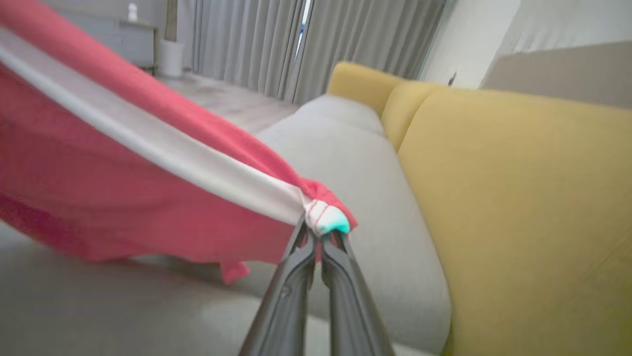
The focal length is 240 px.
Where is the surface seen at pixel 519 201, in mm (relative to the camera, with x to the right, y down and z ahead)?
(317, 6, 372)

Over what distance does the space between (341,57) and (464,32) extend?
1.53 m

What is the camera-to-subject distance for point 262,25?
9.662 ft

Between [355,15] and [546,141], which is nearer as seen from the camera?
[546,141]

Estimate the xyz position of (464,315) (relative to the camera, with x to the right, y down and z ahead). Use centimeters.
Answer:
(24.3, 19.3, 39.3)

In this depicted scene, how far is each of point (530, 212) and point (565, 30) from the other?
1.42 metres

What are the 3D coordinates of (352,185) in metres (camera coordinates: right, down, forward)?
(0.086, -0.030, 0.585)

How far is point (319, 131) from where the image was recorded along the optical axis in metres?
0.92

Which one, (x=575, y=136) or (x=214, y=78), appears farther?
(x=214, y=78)

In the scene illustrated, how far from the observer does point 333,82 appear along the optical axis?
2374 mm

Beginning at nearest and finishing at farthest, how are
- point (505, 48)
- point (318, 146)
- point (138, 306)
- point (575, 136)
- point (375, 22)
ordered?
point (138, 306)
point (575, 136)
point (318, 146)
point (505, 48)
point (375, 22)

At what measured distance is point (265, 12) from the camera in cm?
287.7

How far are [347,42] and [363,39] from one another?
0.19 m

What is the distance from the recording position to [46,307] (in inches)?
7.25

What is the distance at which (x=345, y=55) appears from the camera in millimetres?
2950

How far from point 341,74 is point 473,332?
237.5 cm

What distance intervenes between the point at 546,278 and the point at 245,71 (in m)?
3.62

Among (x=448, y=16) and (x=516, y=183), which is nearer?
(x=516, y=183)

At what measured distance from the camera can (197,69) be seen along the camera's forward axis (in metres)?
3.25

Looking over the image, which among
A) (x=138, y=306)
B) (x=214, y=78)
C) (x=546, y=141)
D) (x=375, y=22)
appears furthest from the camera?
(x=214, y=78)

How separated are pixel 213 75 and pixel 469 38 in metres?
3.00

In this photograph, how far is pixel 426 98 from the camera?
119.9cm

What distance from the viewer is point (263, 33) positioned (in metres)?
2.98
